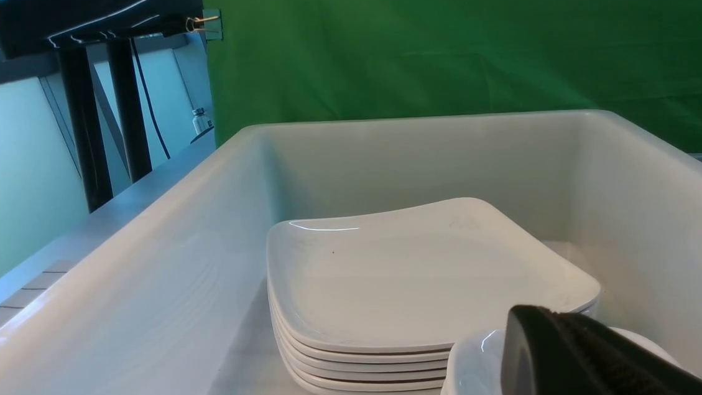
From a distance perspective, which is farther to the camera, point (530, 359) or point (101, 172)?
point (101, 172)

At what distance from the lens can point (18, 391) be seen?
9.14 inches

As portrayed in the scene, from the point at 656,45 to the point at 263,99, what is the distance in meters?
0.422

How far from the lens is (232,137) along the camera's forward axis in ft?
2.172

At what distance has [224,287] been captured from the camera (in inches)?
18.81

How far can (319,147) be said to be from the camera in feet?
2.065

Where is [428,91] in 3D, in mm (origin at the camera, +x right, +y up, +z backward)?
(85, 117, -621)

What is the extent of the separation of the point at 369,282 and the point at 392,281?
0.019 meters

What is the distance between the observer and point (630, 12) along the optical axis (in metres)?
0.579

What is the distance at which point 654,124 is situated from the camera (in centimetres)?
61.7

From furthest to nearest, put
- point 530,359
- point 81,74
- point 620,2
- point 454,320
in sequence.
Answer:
1. point 81,74
2. point 620,2
3. point 454,320
4. point 530,359

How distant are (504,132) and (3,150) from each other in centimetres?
144.0

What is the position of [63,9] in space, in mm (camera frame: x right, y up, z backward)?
(-364, 238, -712)

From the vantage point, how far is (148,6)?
80.6 centimetres

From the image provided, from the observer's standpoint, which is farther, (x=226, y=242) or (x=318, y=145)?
(x=318, y=145)

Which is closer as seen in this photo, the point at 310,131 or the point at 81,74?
the point at 310,131

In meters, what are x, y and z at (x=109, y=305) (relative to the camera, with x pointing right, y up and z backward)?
(-0.131, -0.058, -0.303)

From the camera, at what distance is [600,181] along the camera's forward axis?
559 mm

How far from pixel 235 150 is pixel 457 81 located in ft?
0.823

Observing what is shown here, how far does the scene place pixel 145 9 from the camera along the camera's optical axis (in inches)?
31.66

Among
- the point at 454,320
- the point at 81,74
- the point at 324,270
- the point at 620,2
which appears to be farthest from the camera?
the point at 81,74

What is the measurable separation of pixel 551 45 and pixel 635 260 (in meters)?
0.245

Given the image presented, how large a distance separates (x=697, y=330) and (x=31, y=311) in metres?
0.396
